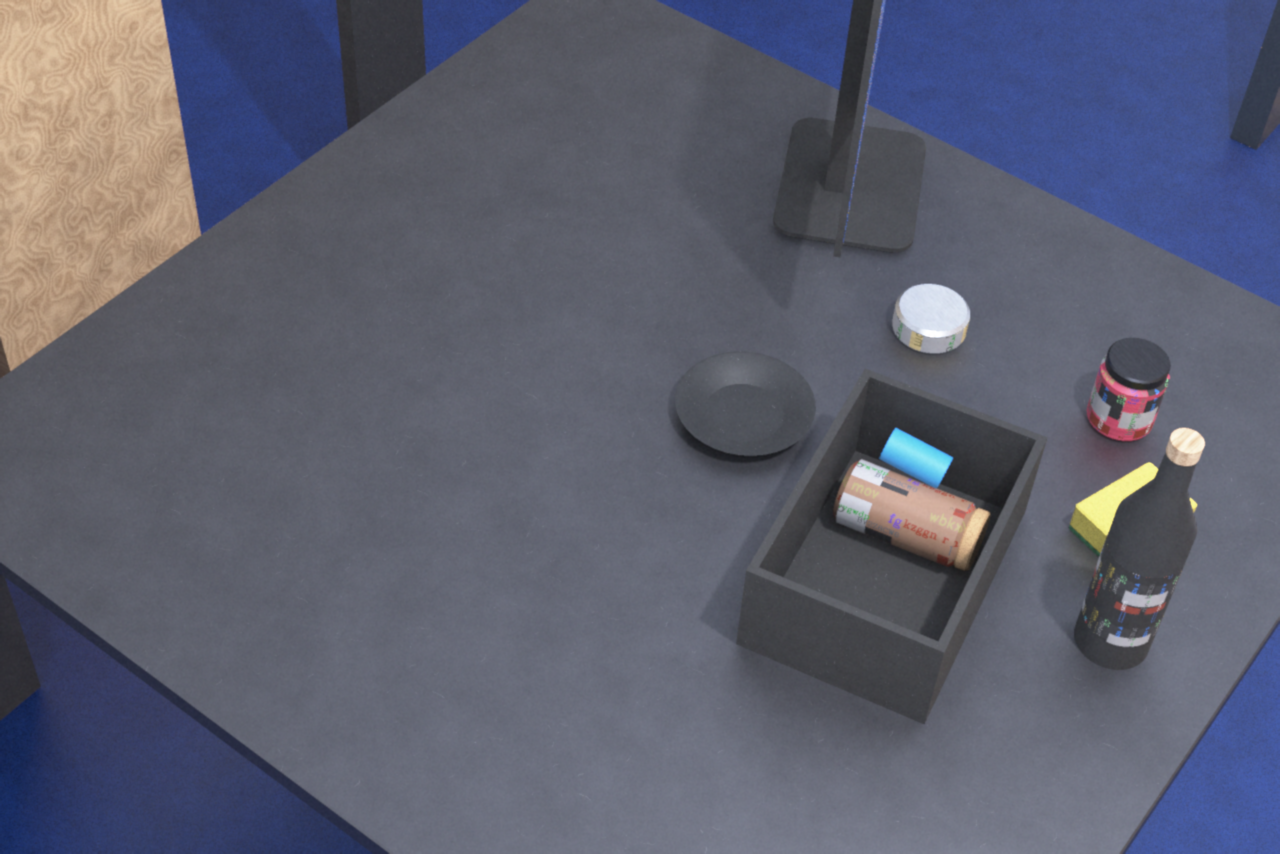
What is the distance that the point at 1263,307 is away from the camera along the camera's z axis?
2.277m

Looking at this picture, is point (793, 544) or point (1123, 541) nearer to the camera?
point (1123, 541)

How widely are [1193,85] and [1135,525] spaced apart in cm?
216.5

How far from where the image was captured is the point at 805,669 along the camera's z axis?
1.898 m

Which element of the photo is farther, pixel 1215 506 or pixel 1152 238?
pixel 1152 238

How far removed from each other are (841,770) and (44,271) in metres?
1.480

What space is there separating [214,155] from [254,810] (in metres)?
1.351

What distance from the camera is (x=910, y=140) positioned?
243.7 cm

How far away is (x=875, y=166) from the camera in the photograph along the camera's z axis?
2401mm

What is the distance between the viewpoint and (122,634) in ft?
6.231

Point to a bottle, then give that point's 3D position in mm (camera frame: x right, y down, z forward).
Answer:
[1141, 561], at (465, 125, 1797)

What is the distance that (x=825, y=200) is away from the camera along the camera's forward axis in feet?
7.725

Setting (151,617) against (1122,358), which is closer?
(151,617)

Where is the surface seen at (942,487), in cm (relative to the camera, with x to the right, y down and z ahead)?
(32.2, 6.4, 206.6)

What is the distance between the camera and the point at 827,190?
7.762 feet

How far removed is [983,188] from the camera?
94.38 inches

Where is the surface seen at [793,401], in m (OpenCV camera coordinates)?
(0.169, -0.028, 2.130)

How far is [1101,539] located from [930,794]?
355 mm

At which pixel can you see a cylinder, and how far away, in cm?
[915,458], 197.0 cm
